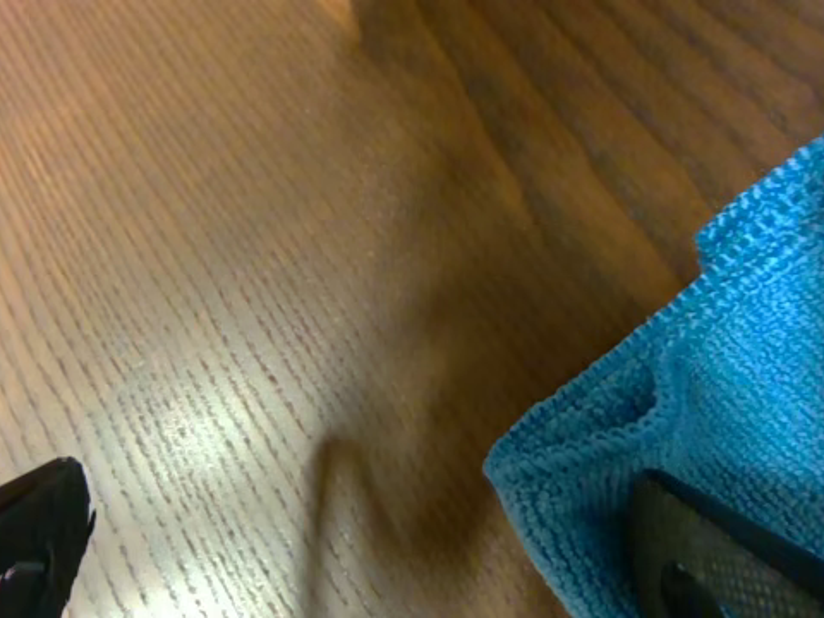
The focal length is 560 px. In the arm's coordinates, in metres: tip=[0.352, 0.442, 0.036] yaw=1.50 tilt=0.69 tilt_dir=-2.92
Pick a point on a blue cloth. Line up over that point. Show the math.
Blue cloth: at (745, 397)
Where the gripper would land: (393, 489)
Gap right in the image ≈ 0.075 m
Gap up in the image ≈ 0.020 m
Image right, in the arm's axes = (cos(yaw), sin(yaw)) = (cos(1.50), sin(1.50)) = (0.071, 0.997)
Image up, in the arm's axes = (-sin(yaw), cos(yaw)) = (-0.997, 0.071)
Move = gap right × image right + gap up × image up = 0.075 × (0.071, 0.997) + 0.020 × (-0.997, 0.071) = (-0.015, 0.076) m
Target = tip + move = (0.352, 0.442) + (-0.015, 0.076) = (0.337, 0.518) m
Distance to move = √((-0.015)² + 0.076²) = 0.077 m
Lined up to begin with (within 0.02 m)? 0.077 ≥ 0.02, so no
